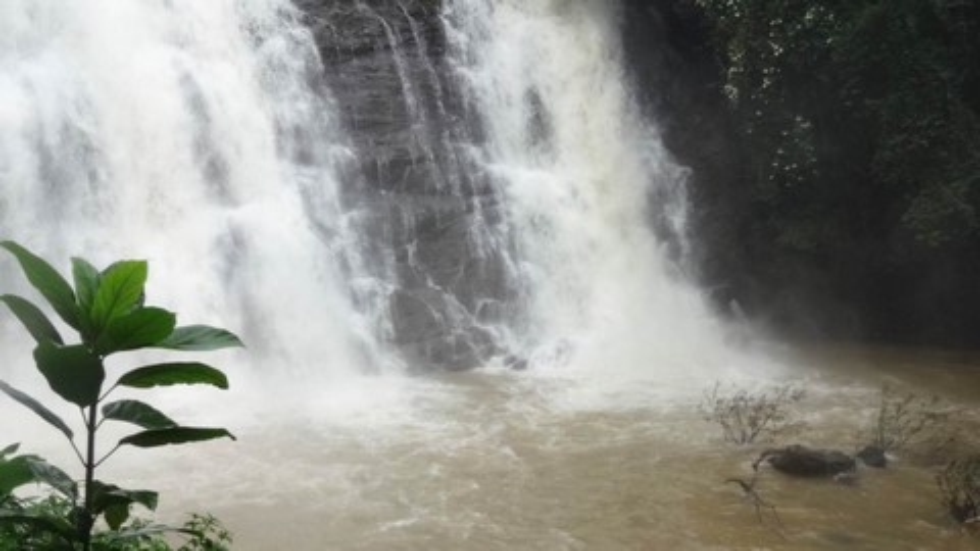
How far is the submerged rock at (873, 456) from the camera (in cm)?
849.2
